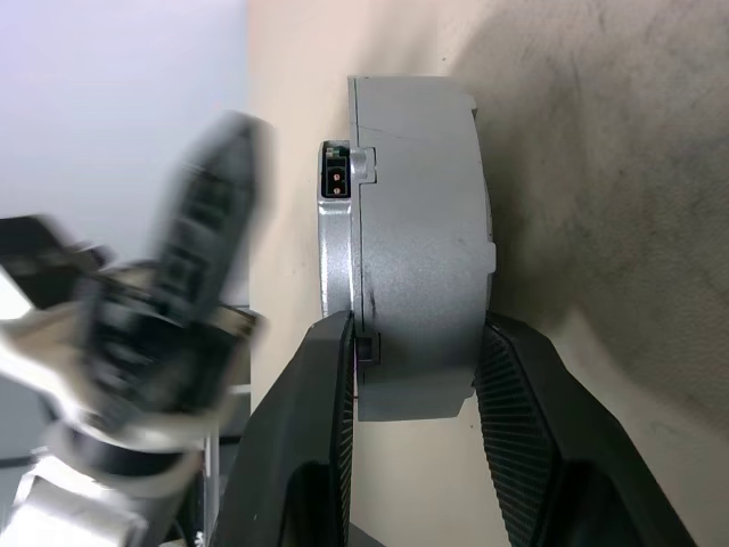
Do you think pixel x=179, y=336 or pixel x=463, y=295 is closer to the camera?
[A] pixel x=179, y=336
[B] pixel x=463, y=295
[B]
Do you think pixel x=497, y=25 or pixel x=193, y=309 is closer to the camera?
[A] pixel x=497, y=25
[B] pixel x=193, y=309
[A]
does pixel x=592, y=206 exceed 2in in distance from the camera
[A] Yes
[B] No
[A]
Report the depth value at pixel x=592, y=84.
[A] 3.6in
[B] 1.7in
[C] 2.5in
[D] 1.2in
[A]
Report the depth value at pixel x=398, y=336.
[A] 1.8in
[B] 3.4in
[B]
